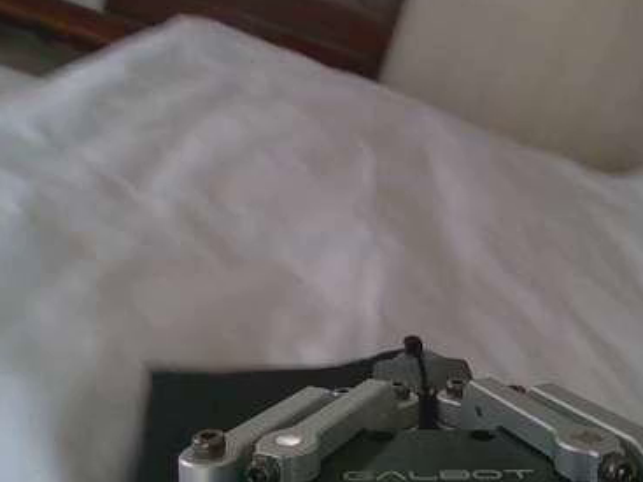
[request] Find the depth of the spot at pixel (307, 85). Give it in millimetres. Return JSON.
[reply] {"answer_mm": 1158}
[request] Would the spot at pixel (605, 386) be more than 820 mm from the camera in this shot? Return JSON.
[reply] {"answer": false}
[request] Which one's nearer, the spot at pixel (416, 298) or the spot at pixel (351, 214)? Return JSON.
[reply] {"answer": "spot at pixel (416, 298)"}
[request] How far away does the spot at pixel (607, 170) sit from the point where this was shot? Give it in millimetres. Return JSON.
[reply] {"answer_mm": 3428}
[request] I want to know how far the spot at pixel (615, 167) is from the camera. Give it in millimetres. Return JSON.
[reply] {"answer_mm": 3419}
[request] i need the depth for the spot at pixel (114, 270)
Give it in millimetres. Return JSON.
[reply] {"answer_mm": 482}
